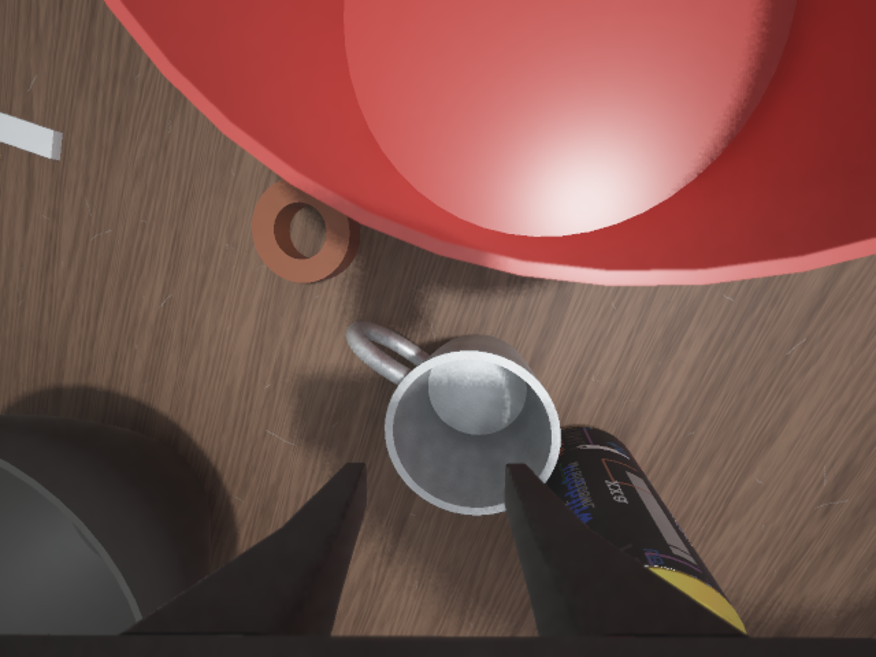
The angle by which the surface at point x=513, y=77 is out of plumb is 90 degrees.
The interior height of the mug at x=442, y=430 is 6.6 centimetres.
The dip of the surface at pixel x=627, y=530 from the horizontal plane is 90 degrees.
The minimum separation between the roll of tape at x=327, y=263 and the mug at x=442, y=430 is 3.5 centimetres.
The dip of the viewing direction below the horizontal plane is 77 degrees.
